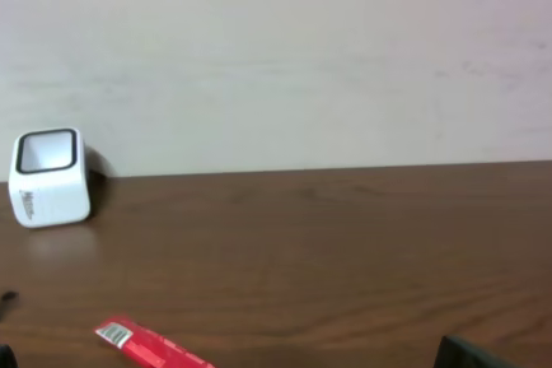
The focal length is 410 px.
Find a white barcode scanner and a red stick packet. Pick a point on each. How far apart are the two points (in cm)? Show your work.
White barcode scanner: pixel (48, 166), depth ≈ 49.8 cm
Red stick packet: pixel (169, 362), depth ≈ 28.8 cm
Offset in the image plane ≈ 24.0 cm
Depth offset = 49.8 − 28.8 = 21.0 cm
Distance = √(offset in the image plane² + depth offset²) = √(24.0² + 21.0²) = 31.9 cm
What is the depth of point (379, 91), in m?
0.535
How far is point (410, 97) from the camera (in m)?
0.538
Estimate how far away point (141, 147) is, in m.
0.587
